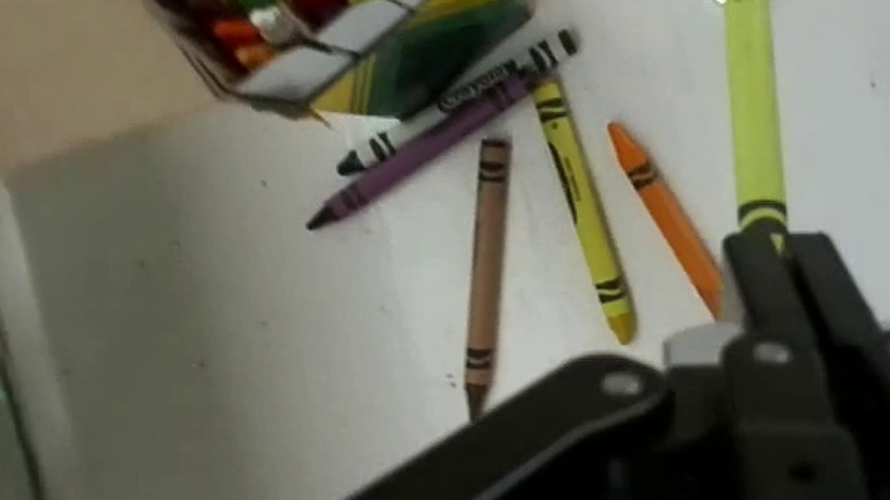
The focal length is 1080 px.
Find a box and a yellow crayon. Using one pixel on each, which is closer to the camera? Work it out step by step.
Box: at (27, 40), depth ≈ 20.9 cm
Yellow crayon: at (552, 102), depth ≈ 34.3 cm
Compare the depths: 20.9 < 34.3
Closer: box
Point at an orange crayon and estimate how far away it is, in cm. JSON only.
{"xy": [636, 165], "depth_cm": 34.0}
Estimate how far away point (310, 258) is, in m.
0.362
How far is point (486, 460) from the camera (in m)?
0.105
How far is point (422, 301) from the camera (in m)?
0.358
